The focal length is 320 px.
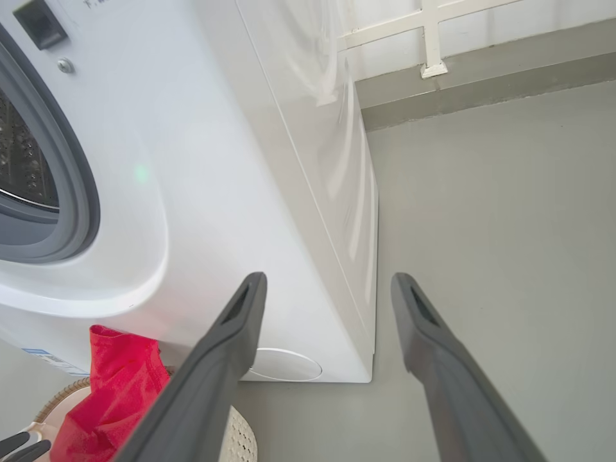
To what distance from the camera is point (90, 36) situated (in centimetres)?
15.1

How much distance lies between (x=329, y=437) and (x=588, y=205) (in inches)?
20.82

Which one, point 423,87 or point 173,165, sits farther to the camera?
point 423,87

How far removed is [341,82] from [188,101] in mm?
315

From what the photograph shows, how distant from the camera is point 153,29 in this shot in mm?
145

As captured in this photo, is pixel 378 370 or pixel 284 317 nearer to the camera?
pixel 284 317

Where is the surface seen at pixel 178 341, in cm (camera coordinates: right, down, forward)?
(-15.4, 13.1, 37.9)

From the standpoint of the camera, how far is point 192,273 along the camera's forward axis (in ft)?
0.91

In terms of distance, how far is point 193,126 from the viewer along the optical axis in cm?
17.7

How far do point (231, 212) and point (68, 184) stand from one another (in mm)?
137

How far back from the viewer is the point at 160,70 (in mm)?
158

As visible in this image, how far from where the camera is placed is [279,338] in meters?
0.34

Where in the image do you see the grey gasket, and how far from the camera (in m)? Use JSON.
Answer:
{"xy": [69, 192], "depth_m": 0.251}

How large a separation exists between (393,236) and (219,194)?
0.44 m

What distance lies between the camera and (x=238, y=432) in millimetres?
353

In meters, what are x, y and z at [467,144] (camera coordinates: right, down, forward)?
(0.367, -0.199, 0.708)

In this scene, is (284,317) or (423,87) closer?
(284,317)

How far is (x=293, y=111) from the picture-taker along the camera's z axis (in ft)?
0.79
